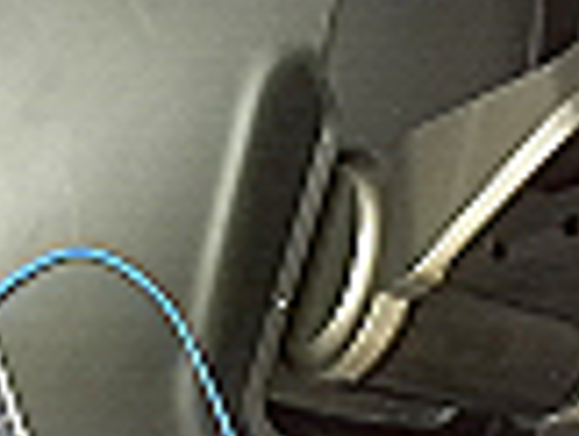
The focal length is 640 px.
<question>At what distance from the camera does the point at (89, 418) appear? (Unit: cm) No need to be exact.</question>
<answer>Looking through the camera, the point at (89, 418) is about 33cm away.</answer>
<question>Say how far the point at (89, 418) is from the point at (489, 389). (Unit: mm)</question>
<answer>A string stretched from the point at (89, 418) to the point at (489, 389) would measure 212mm.</answer>
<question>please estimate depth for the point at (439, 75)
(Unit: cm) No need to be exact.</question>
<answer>The point at (439, 75) has a depth from the camera of 47cm.</answer>
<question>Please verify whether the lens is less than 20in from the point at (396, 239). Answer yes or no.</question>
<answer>yes</answer>
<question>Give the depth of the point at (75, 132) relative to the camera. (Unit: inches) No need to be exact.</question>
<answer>The point at (75, 132) has a depth from the camera of 13in.</answer>
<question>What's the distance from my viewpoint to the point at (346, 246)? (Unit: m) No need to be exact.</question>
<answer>Looking through the camera, the point at (346, 246) is about 0.31m away.</answer>
